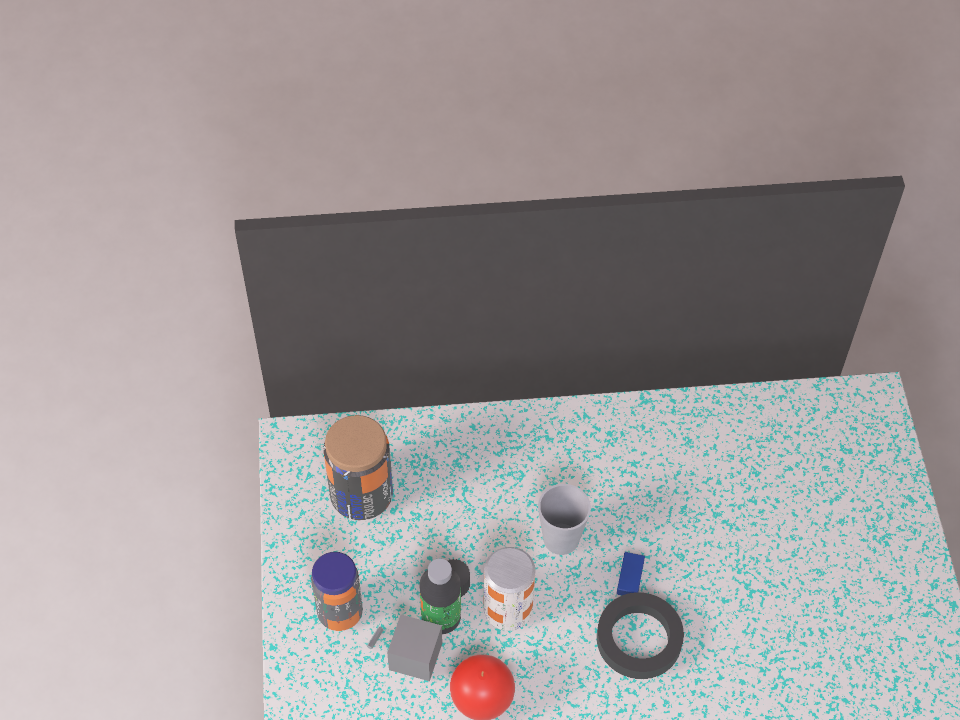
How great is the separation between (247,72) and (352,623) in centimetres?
175.2

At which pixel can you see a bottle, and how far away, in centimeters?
(441,595), 209.7 centimeters

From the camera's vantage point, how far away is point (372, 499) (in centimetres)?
223.1

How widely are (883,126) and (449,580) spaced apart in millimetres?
1853

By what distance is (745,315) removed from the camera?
8.545 ft

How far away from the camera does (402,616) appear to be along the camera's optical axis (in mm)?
2136

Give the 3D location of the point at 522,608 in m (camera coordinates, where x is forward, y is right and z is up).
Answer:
(2.137, 0.055, -0.323)

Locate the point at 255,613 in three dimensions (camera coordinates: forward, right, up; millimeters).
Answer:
(2873, -393, -443)

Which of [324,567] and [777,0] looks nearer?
[324,567]

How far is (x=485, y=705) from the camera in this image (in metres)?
2.062

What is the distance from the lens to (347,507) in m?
2.247

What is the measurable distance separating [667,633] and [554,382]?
2.103 ft

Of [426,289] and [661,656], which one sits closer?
[661,656]

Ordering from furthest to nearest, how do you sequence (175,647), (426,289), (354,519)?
(175,647) → (426,289) → (354,519)

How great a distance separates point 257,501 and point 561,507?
0.916 meters

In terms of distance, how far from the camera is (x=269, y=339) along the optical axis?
2.542 meters

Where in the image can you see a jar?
(337,591)

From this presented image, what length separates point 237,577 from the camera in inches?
114.63

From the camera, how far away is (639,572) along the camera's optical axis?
2216 mm
